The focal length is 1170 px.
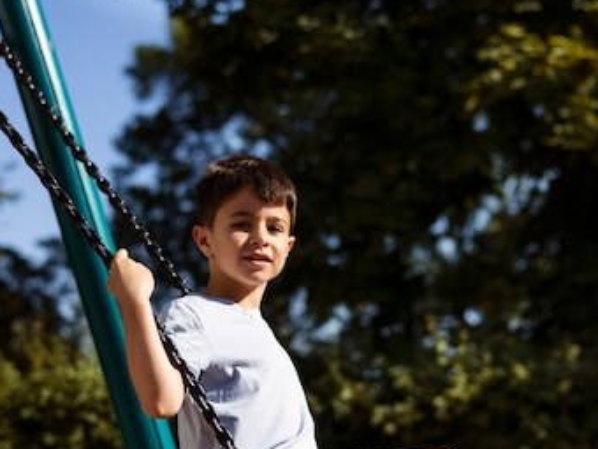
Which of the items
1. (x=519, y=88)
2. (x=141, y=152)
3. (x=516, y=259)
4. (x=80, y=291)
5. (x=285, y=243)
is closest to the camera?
(x=285, y=243)

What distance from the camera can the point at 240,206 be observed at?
8.46 ft

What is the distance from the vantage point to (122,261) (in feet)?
7.86

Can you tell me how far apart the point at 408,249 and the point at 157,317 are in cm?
819

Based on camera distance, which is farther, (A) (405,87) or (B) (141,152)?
(B) (141,152)

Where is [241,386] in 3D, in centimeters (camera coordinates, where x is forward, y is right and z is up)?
(244, -12, -34)

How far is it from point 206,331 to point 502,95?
7518mm

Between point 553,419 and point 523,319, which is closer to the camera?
point 553,419

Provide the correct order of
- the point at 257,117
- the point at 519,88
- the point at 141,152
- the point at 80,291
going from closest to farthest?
the point at 80,291, the point at 519,88, the point at 257,117, the point at 141,152

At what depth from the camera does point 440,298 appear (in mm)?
12164

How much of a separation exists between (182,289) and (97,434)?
437cm

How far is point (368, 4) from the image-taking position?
11.4 metres

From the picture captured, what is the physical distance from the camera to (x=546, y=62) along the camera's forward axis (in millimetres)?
9653

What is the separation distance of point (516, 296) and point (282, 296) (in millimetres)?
2580

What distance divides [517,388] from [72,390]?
101 inches

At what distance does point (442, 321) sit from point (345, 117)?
2320mm

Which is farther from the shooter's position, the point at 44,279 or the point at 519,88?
the point at 44,279

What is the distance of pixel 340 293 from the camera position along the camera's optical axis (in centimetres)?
1071

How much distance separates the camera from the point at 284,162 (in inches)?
439

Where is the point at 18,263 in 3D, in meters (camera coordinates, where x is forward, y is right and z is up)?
(15.24, -3.69, -0.51)

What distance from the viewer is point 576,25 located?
10172mm

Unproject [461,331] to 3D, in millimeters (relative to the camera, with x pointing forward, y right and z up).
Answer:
(7149, 989, -654)

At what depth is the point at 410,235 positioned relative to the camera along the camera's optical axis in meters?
10.3
